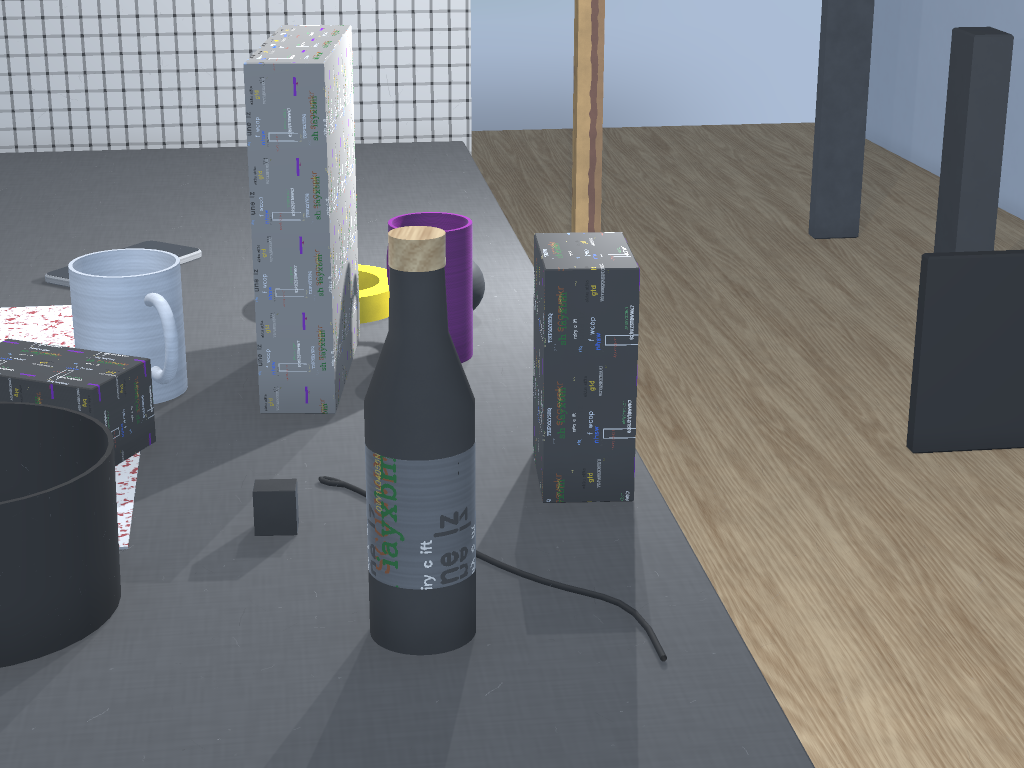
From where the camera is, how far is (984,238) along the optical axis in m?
3.65

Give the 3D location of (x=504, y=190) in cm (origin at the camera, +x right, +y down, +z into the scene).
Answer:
(-2.1, -55.1, 503.3)

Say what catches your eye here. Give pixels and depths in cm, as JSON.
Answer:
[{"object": "box", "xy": [585, 366], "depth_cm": 114.1}]

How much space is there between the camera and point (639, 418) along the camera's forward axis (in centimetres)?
327.4

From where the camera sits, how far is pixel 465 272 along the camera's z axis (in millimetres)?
1425

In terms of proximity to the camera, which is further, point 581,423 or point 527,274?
point 527,274

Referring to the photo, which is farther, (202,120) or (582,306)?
(202,120)

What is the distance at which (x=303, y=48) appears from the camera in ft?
4.29

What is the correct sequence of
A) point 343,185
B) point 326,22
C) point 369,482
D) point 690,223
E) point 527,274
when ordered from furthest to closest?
point 690,223 > point 326,22 > point 527,274 > point 343,185 > point 369,482

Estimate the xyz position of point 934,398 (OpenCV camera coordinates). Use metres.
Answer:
(0.735, 0.025, 3.075)

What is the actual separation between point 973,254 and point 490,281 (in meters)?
1.56

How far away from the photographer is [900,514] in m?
2.86

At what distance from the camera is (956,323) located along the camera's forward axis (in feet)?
9.95

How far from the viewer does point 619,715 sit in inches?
35.81

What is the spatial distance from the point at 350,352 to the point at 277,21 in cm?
91.2

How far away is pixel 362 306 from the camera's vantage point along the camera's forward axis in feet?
5.07

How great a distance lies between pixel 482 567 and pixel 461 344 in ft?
1.28

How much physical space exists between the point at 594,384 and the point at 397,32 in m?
1.21
